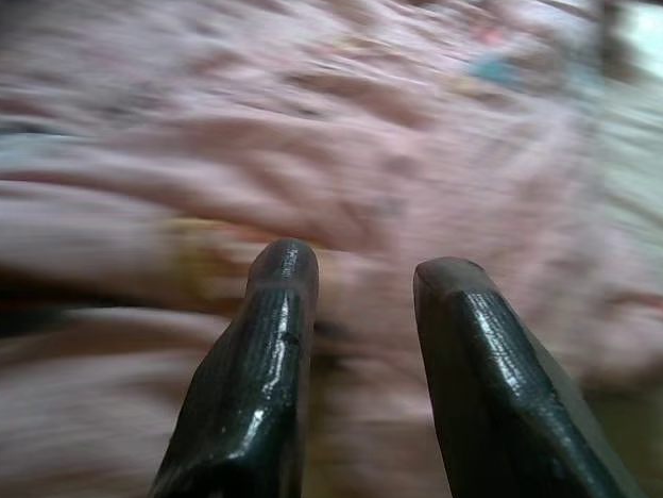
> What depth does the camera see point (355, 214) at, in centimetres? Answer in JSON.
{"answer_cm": 23.1}
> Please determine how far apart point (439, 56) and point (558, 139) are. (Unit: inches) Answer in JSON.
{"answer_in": 5.9}
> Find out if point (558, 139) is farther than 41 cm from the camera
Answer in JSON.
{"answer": false}
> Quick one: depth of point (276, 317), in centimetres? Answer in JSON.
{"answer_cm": 6.7}
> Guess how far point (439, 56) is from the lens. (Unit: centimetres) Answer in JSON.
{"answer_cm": 40.1}
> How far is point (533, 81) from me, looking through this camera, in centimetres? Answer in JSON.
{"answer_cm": 36.7}
